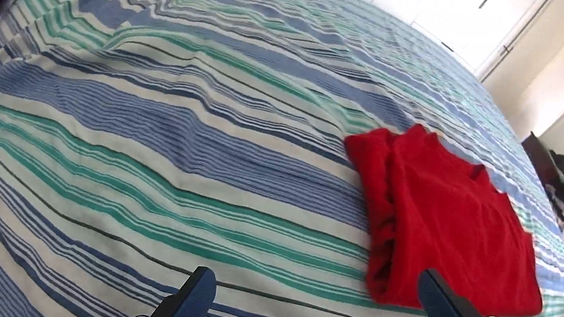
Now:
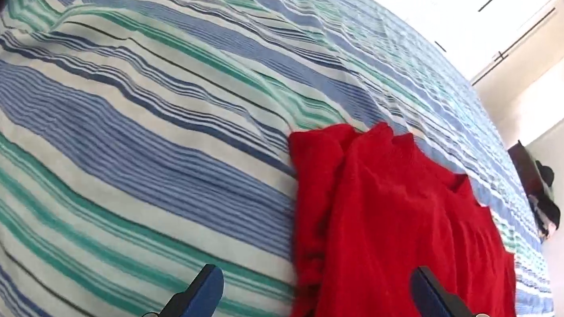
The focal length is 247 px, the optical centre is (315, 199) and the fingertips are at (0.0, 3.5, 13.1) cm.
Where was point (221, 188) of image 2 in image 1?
[302, 179]
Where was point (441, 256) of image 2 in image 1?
[474, 232]
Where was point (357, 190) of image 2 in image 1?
[405, 179]
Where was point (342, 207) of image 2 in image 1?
[398, 191]
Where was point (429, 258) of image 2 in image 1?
[464, 234]
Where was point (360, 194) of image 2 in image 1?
[407, 182]
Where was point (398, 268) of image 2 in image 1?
[445, 240]
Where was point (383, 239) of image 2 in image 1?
[427, 215]
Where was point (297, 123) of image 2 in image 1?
[346, 129]
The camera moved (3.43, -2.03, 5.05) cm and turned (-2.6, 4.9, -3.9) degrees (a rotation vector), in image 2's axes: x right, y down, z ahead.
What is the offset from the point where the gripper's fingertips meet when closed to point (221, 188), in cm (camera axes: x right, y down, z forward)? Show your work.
Same point in image 1: (302, 179)
Lens distortion: too large to triangulate
Estimated depth ~ 15.1 cm
Right of the camera ~ -6.1 cm
Down from the camera ~ -0.7 cm
Offset = (right, down, depth) - fingertips = (-6.1, -0.7, 15.1) - (0.0, 3.5, 13.1) = (-6.1, -4.2, 2.0) cm
If I closed now, would that point be between the fingertips? no
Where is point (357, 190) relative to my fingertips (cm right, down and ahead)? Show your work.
Same point in image 1: (405, 179)
Lens distortion: too large to triangulate
Estimated depth ~ 19.6 cm
Right of the camera = (x - centre x) * depth / focal length = (357 - 315) * 19.6 / 247 = 3.3 cm
Down from the camera = (y - centre y) * depth / focal length = (190 - 199) * 19.6 / 247 = -0.7 cm
Offset = (right, down, depth) - fingertips = (3.3, -0.7, 19.6) - (0.0, 3.5, 13.1) = (3.3, -4.2, 6.5) cm
If I closed now, would that point be between the fingertips? no
